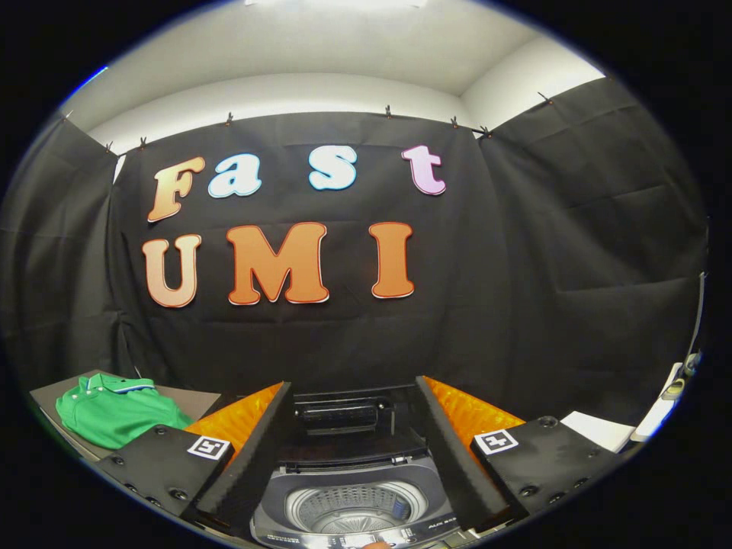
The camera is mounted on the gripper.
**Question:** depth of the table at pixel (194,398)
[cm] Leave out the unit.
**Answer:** 34.0

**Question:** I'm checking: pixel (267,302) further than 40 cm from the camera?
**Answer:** Yes

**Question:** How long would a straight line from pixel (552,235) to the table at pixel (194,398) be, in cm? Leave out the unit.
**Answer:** 141.9

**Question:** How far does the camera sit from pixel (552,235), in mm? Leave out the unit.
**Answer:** 878

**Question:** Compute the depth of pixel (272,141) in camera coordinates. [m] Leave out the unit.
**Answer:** 0.896

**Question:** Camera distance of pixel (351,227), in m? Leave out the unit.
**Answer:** 0.936

